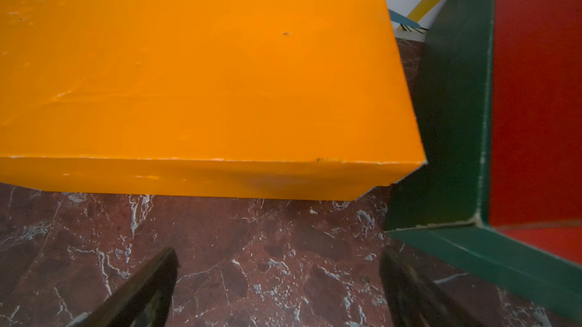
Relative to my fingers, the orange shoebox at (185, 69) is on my left.
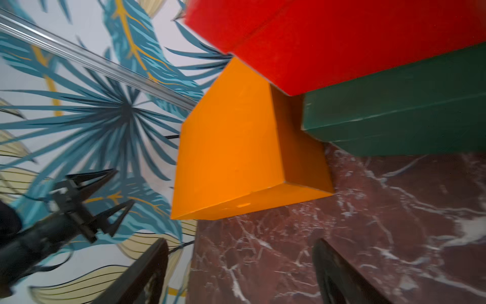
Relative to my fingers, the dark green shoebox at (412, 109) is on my right.
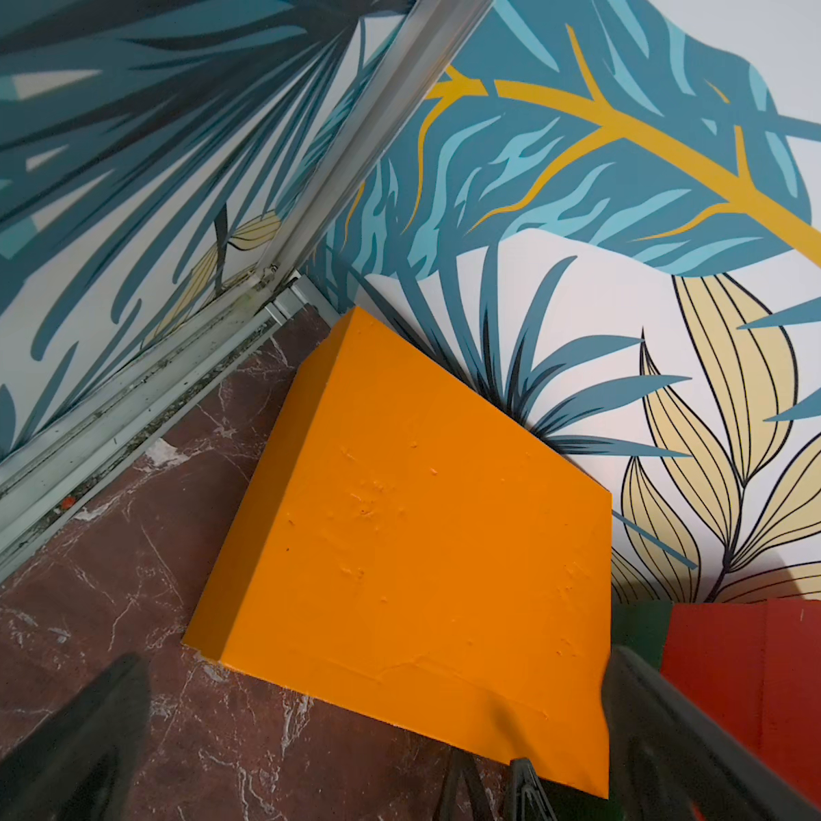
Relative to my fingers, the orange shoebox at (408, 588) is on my right.
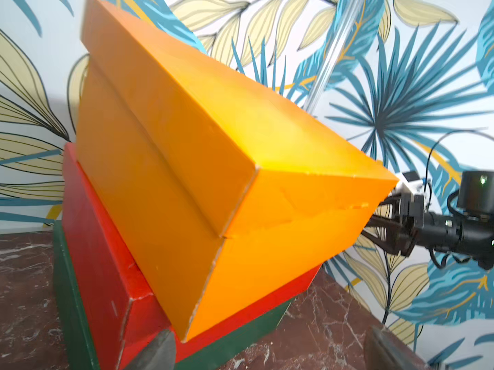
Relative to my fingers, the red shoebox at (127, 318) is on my left.
